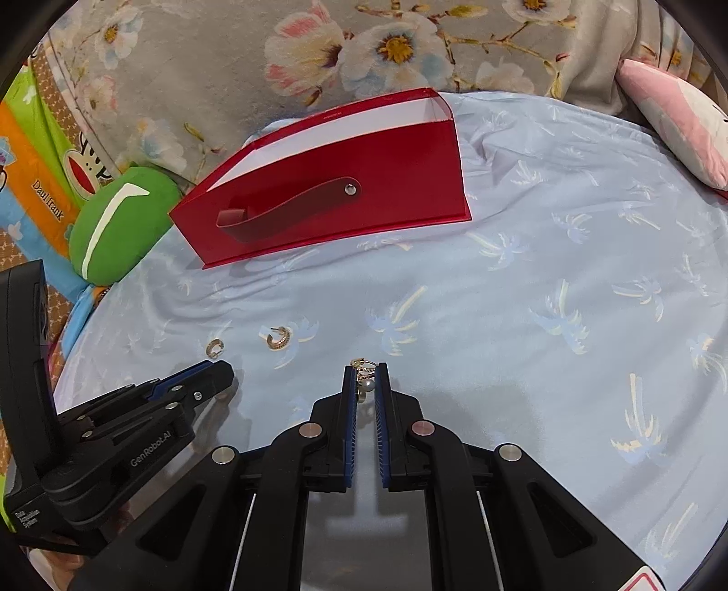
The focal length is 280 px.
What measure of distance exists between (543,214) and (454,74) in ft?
1.41

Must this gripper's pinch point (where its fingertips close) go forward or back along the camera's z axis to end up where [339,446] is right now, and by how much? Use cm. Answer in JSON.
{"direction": "back", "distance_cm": 5.6}

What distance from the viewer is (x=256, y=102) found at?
1.481ft

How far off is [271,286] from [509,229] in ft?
0.69

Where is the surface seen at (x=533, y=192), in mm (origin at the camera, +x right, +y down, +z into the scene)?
(161, -109, 222)

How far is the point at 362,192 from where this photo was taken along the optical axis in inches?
9.01

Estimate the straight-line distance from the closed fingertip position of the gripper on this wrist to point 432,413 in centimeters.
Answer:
3.8

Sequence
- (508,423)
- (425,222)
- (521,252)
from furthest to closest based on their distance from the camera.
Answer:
(425,222) → (521,252) → (508,423)

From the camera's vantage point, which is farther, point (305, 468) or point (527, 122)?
point (527, 122)

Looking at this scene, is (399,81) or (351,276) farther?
(399,81)

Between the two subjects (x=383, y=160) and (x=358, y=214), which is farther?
(x=358, y=214)

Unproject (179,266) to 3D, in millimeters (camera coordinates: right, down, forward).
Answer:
(-290, -60, 366)

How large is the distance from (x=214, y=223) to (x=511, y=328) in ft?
0.98

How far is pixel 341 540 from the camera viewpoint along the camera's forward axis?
0.325 ft

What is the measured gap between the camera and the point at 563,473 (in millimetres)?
89

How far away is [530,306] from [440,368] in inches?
2.78

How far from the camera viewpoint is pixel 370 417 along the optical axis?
0.14 meters

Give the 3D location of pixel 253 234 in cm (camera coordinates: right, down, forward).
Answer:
(-10.2, -6.5, 23.7)

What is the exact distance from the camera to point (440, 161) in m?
0.20

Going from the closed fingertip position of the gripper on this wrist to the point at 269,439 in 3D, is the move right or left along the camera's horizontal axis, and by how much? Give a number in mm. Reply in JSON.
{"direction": "left", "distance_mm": 59}

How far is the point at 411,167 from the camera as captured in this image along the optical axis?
205mm

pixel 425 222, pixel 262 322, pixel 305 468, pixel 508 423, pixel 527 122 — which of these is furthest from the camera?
pixel 527 122

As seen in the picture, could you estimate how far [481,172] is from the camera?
0.28 meters

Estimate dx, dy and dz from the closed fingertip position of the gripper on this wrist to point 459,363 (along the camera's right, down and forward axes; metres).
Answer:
(0.051, -0.004, 0.019)

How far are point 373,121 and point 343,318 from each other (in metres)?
0.35

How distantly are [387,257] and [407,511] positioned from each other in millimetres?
179

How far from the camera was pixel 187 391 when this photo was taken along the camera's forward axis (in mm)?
129
